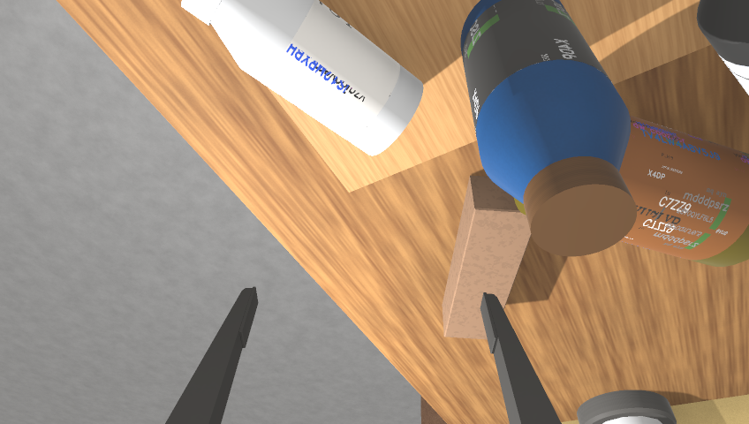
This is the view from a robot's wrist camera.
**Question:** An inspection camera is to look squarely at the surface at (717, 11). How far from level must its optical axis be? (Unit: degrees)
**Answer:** 9 deg

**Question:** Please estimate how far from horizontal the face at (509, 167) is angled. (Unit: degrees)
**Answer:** 64 deg

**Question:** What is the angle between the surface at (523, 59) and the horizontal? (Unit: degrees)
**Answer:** 90 deg

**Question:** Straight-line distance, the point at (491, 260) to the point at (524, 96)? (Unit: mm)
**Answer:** 167 millimetres

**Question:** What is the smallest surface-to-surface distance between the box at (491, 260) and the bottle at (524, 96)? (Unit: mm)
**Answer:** 63 millimetres

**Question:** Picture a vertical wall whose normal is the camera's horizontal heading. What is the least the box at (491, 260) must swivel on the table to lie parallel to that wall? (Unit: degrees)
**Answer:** 88 deg

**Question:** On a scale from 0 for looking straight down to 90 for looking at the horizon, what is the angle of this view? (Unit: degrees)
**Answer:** 43 deg

